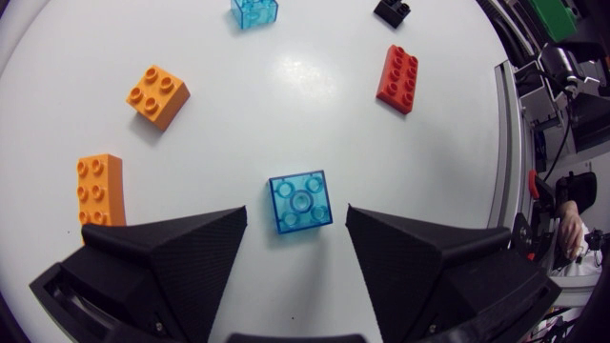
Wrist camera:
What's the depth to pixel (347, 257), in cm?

13.1 centimeters.

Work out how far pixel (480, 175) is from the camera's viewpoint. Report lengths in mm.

173 millimeters.

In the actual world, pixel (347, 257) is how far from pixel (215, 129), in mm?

122 millimeters.

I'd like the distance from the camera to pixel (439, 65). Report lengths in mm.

192 millimeters.

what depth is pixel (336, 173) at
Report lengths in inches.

5.6 inches.

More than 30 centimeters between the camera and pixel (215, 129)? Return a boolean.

False

